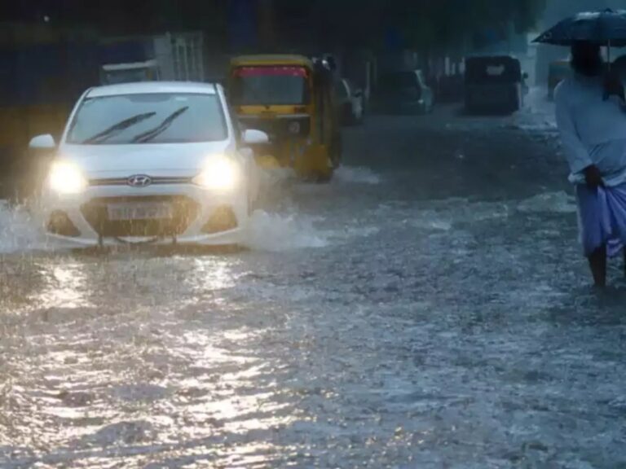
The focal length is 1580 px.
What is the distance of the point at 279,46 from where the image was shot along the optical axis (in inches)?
1785

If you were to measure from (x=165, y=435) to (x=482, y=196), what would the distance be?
42.6 ft

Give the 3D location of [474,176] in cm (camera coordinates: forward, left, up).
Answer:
(2314, -237, 85)

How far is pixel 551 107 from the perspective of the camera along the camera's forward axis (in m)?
63.9

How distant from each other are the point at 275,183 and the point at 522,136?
16.3 m

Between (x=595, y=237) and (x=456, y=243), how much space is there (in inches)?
126

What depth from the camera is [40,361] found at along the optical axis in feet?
27.3

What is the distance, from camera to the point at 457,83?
70.2 meters

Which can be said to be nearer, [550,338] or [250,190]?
[550,338]

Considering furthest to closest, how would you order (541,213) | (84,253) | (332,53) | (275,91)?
(332,53) > (275,91) > (541,213) > (84,253)

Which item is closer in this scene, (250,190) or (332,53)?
(250,190)

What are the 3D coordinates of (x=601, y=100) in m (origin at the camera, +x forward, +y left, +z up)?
(10.63, -1.94, 0.90)

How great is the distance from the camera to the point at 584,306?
396 inches

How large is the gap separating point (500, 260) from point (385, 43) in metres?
44.6

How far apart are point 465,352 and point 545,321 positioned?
3.83 feet

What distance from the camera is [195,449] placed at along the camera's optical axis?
20.7 feet

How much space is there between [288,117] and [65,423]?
1520cm

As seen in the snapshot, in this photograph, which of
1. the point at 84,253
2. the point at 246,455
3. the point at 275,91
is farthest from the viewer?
the point at 275,91

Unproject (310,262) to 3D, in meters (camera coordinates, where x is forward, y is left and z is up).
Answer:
(12.30, 0.02, -0.22)

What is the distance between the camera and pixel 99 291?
10.8 metres

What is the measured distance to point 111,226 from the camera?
1265cm

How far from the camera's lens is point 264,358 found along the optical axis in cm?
827

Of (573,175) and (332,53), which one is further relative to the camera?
(332,53)
